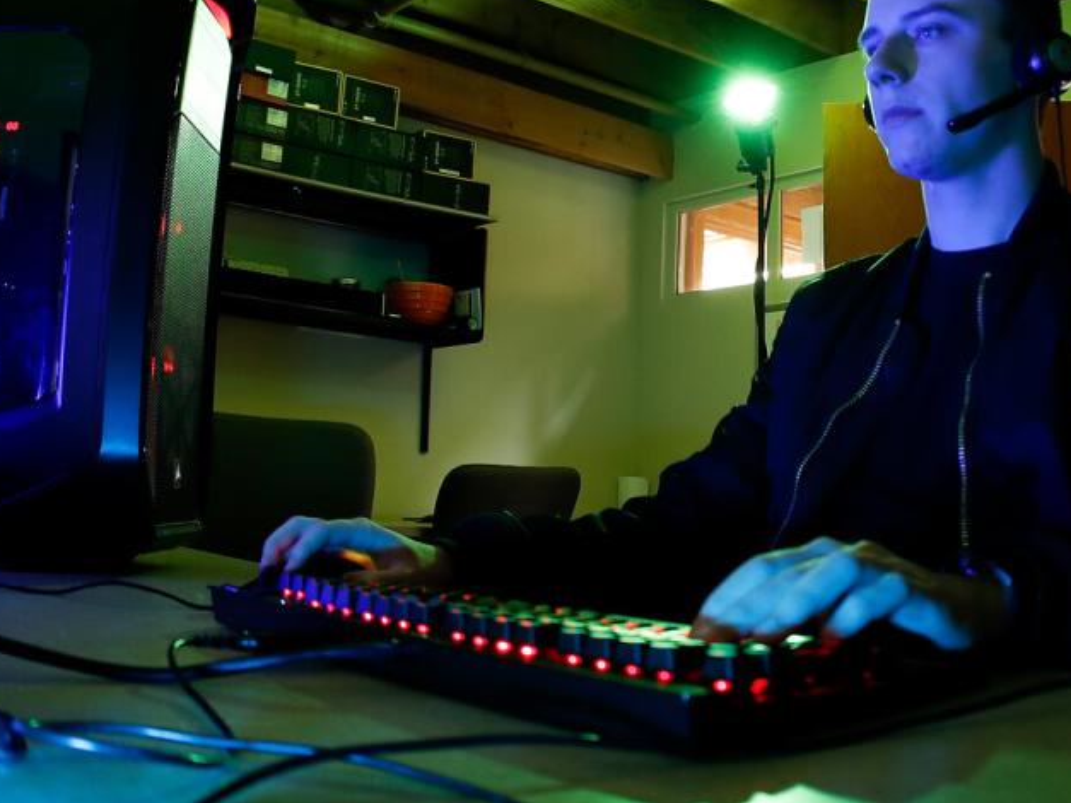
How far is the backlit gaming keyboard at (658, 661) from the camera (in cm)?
46.2
